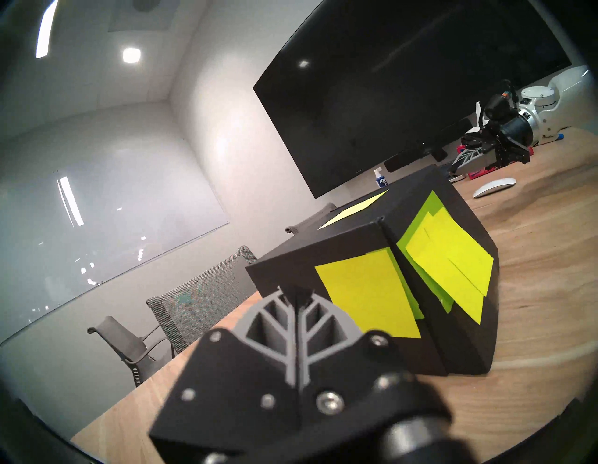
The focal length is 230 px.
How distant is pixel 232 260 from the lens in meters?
0.94

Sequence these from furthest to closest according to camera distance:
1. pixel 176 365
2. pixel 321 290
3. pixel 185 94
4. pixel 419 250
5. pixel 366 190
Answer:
pixel 185 94
pixel 366 190
pixel 176 365
pixel 321 290
pixel 419 250

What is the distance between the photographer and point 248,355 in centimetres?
6.6

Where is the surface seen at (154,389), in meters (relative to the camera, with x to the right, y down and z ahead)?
(-0.322, 0.357, 0.434)

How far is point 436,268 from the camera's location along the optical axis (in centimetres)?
15.9

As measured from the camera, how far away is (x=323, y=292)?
0.729 feet

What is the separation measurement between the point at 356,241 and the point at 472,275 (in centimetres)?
10.3

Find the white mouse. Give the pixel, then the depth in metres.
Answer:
(494, 187), 0.486 metres

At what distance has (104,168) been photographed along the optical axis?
2017mm

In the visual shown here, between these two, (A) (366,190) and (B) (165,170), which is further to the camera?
(B) (165,170)

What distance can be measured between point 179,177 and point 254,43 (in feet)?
5.34

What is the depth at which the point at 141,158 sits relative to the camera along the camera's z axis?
2.29 meters

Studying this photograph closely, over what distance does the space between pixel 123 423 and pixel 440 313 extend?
0.57 metres

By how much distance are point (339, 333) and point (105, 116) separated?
3.24 m

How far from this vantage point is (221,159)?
2377 millimetres

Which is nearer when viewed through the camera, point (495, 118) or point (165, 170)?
point (495, 118)

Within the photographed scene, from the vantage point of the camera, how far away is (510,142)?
0.31 m

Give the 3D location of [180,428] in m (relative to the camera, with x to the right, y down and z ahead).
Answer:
(-0.026, 0.045, 0.042)
